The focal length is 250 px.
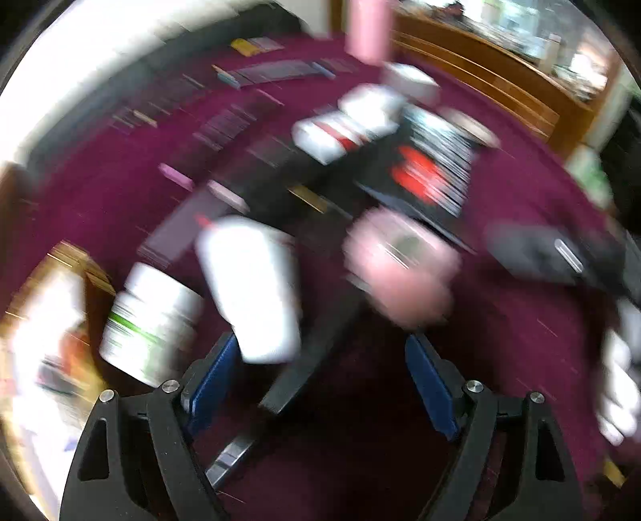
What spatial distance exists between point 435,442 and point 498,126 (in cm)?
35.2

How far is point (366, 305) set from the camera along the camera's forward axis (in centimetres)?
12.6

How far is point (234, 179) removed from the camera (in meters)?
0.154

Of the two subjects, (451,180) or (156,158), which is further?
(156,158)

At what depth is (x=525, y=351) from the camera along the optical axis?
0.111 meters

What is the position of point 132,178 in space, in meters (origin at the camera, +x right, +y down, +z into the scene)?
(-0.186, -0.092, 0.176)

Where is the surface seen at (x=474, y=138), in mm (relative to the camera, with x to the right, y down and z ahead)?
(150, -130, 180)

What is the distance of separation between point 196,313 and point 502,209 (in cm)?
23.2

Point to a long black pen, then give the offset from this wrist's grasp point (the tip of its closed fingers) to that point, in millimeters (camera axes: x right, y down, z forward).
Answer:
(308, 352), offset (-6, 5, -15)

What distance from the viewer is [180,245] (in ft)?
0.465

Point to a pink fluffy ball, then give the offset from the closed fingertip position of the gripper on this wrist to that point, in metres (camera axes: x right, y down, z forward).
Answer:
[401,269], offset (0.036, -0.036, -0.023)

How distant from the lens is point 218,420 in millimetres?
101

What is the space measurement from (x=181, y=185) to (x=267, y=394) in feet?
0.541

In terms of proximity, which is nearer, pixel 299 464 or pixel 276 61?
pixel 299 464

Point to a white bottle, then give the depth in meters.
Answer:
(253, 289), 0.102 meters

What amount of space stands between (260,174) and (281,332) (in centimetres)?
10.6

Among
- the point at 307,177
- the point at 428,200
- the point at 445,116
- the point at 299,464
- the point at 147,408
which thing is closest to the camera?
the point at 147,408

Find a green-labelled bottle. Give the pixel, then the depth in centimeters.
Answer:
[148, 320], 9.7 centimeters

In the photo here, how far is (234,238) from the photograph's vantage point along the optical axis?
0.108 metres

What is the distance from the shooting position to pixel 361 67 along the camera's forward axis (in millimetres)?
267

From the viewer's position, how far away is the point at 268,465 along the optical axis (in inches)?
3.60
